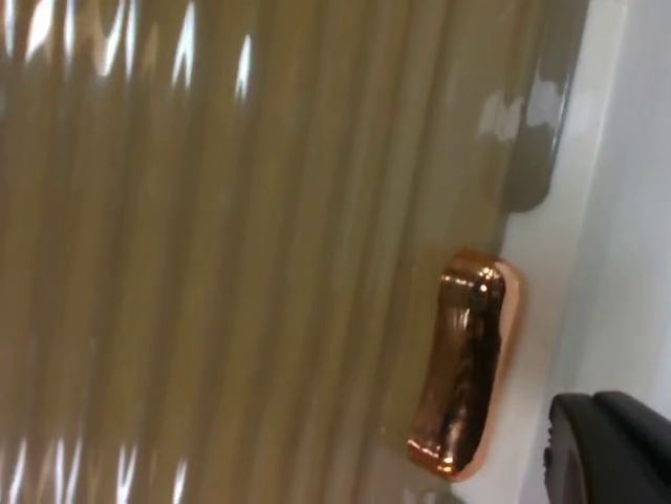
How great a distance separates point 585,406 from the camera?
0.361ft

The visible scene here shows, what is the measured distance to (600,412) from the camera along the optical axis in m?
0.108

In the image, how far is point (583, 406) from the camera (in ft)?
0.361

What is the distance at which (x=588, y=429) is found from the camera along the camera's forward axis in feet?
0.332

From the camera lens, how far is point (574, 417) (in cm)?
10.6

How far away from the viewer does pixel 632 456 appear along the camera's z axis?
93mm

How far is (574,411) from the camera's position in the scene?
0.357ft

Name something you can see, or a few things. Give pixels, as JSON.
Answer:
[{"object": "lid", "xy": [231, 242]}]

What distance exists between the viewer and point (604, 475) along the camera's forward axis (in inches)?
3.47
